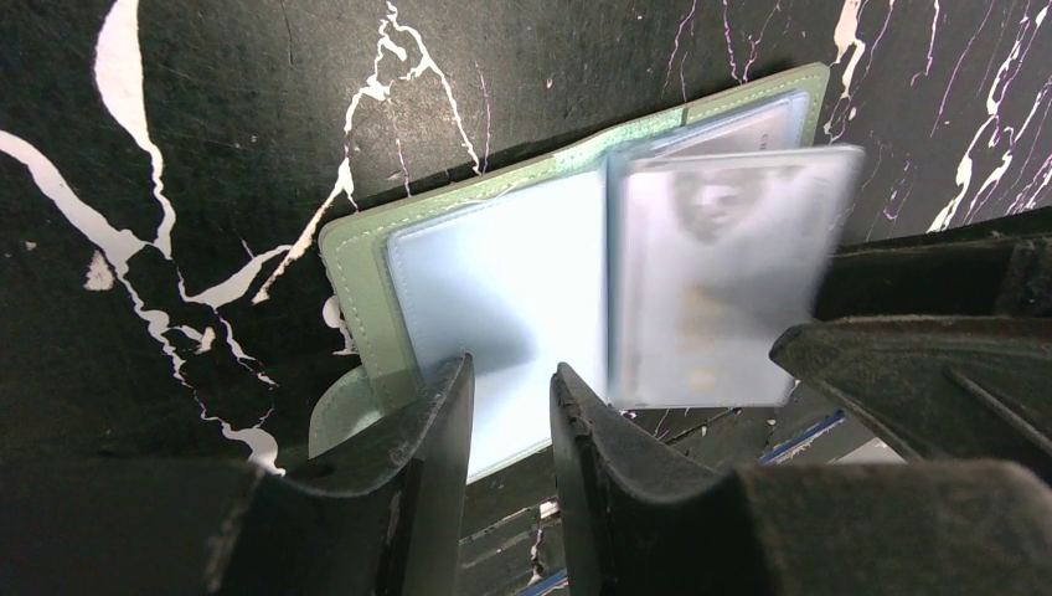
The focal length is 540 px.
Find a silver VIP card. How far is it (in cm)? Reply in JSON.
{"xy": [728, 232], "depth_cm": 14.3}
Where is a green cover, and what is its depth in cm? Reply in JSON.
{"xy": [352, 239], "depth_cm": 11.8}
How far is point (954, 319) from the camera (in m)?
0.119
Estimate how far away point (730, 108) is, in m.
0.153
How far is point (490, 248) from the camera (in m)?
0.134
